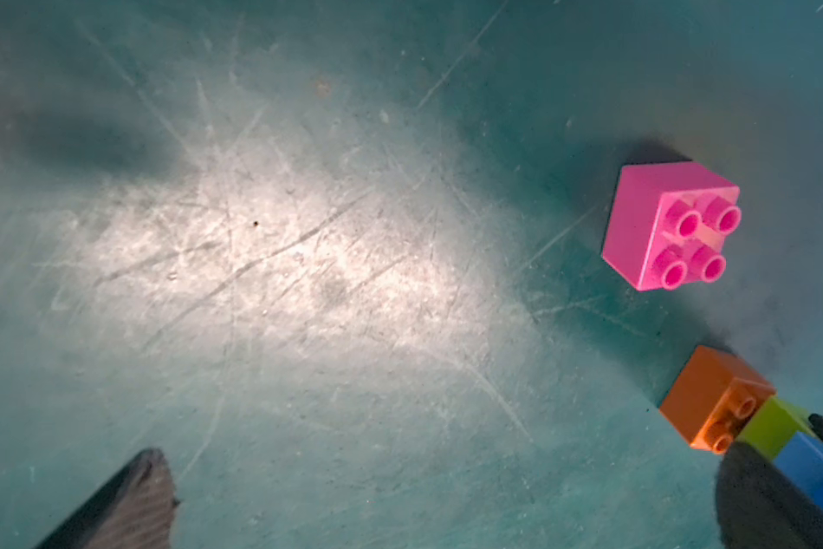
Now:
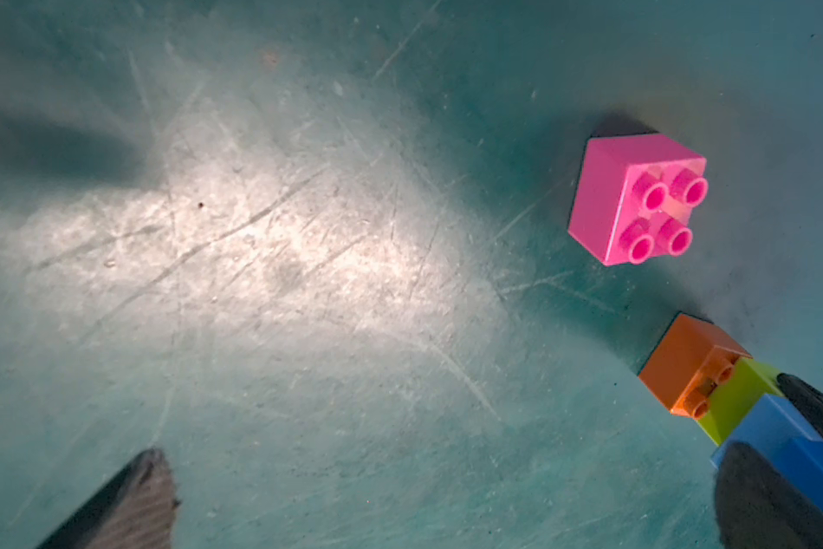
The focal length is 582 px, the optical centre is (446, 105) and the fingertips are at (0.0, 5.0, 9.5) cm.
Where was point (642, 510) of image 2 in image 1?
[674, 541]
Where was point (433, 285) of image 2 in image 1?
[469, 305]
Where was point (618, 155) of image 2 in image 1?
[652, 182]
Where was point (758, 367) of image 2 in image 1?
[787, 406]
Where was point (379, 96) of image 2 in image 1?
[422, 124]
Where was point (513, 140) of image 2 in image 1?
[548, 167]
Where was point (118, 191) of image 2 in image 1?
[182, 209]
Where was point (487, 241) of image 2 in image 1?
[522, 264]
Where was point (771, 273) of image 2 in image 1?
[804, 303]
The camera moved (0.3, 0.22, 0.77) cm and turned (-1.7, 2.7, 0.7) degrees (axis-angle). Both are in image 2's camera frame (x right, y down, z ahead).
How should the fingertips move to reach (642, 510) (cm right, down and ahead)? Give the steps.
In image 1: (674, 541)
Lens distortion: small
With the camera's turn undone = (674, 541) rotated by (1.7, -2.7, -0.7) degrees = (643, 505)
Disparity in y = 505 − 510 = -5 px, too small to triangulate
Estimated depth ≈ 28.8 cm
Right of the camera ≈ 9.7 cm
Down from the camera ≈ 18.7 cm
From the fingertips = (right, down, depth) − fingertips = (9.7, 18.7, 28.8) − (0.0, 5.0, 9.5) = (9.7, 13.7, 19.3) cm
Would closing now pinch that exact spot? no
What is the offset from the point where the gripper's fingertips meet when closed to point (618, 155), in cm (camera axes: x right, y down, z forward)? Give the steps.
In image 1: (652, 182)
Lens distortion: small
With the camera's turn undone = (652, 182) rotated by (1.7, -2.7, -0.7) degrees = (622, 161)
Disparity in y = 161 − 155 = 6 px, too small to triangulate
Estimated depth ≈ 17.1 cm
Right of the camera = (x − centre x) × depth / focal length = (618 − 446) × 17.1 / 582 = 5.1 cm
Down from the camera = (y − centre y) × depth / focal length = (155 − 105) × 17.1 / 582 = 1.5 cm
From the fingertips = (right, down, depth) − fingertips = (5.1, 1.5, 17.1) − (0.0, 5.0, 9.5) = (5.1, -3.5, 7.6) cm
Would closing now pinch that exact spot? no
